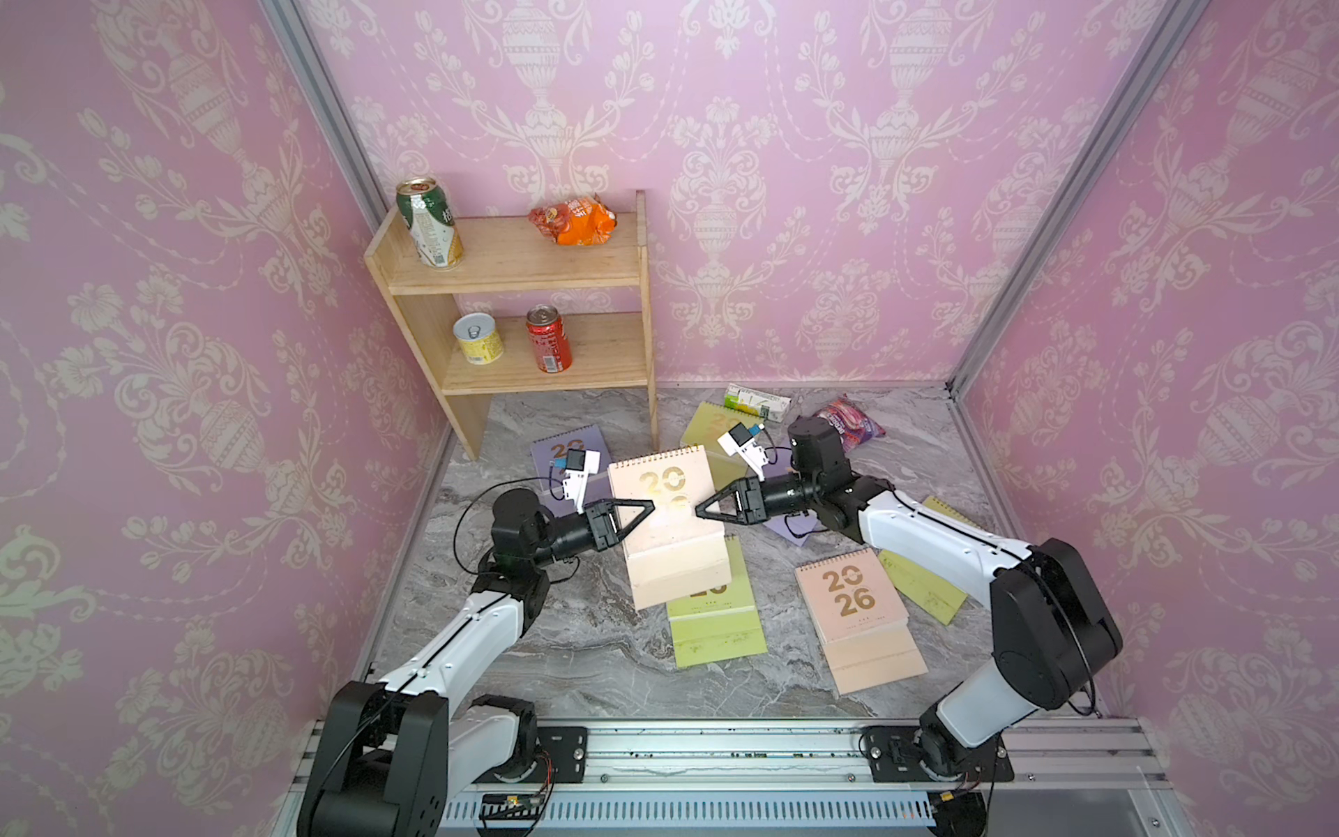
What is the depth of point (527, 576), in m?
0.658
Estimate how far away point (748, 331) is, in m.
1.143
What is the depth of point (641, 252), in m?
0.746
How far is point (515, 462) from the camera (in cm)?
109.2
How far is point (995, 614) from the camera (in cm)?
47.2
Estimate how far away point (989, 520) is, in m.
1.006
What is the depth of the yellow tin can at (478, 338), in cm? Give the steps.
Real size ~ 9.9 cm
Edges: (478, 312), (478, 365)
Size in pixels = 365 - 312 = 53 px
Focal length ~ 520 px
Distance from the camera = focal length * real size / size in pixels = 520 * 9.9 / 53 = 97.1 cm
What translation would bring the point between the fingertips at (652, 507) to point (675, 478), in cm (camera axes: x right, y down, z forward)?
3.4, -4.2, 0.8
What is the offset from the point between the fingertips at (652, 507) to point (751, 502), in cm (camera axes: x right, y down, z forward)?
13.9, -1.4, -5.3
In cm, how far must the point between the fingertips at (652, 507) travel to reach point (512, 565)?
21.0
